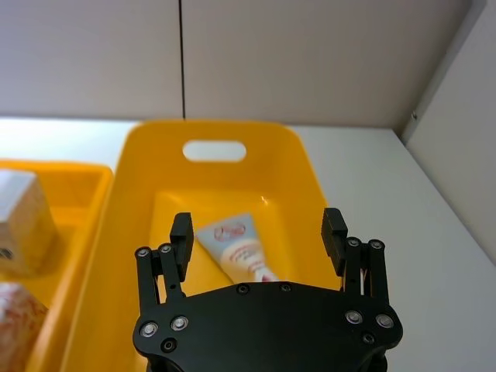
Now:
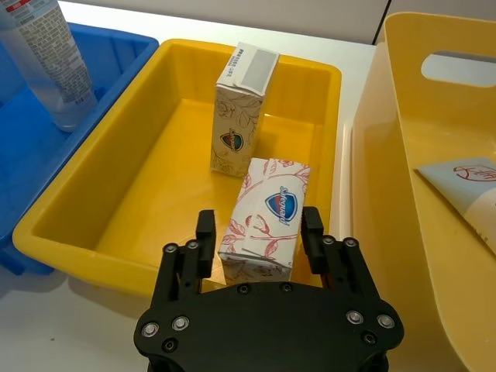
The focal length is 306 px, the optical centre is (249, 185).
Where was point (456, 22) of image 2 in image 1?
[187, 126]
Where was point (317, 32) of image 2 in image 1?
[129, 118]
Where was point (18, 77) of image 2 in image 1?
out of view
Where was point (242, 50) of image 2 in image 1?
out of view
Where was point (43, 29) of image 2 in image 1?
out of view
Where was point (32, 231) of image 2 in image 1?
out of view
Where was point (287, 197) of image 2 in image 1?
out of view
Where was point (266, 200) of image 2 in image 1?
out of view
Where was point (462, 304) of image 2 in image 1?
hidden
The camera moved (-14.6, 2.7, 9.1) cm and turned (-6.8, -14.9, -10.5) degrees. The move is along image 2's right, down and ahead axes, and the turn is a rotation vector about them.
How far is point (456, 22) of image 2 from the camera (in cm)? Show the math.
Match in image 1: (187, 126)
Lens distortion: small
Without the rotation = (187, 126) rotated by (6.8, 14.9, 10.5) degrees = (282, 85)
Disparity in x = 282 - 456 = -174 px
Pixels from centre = 282 - 249 = 33 px
Depth = (focal length * move right - pixels from centre * move ahead) / disparity = (306 * (-14.6) - 33 * 9.1) / (-174) = (-4467.6 - 300.3) / (-174) = -4767.9 / (-174) = 27.4 cm
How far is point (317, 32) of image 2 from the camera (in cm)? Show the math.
Match in image 1: (129, 118)
Lens distortion: small
Without the rotation = (129, 118) rotated by (6.8, 14.9, 10.5) degrees = (228, 71)
Disparity in x = 228 - 317 = -89 px
Pixels from centre = 228 - 249 = -21 px
Depth = (focal length * move right - pixels from centre * move ahead) / disparity = (306 * (-14.6) - (-21) * 9.1) / (-89) = (-4467.6 - (-191.1)) / (-89) = -4276.5 / (-89) = 48.1 cm
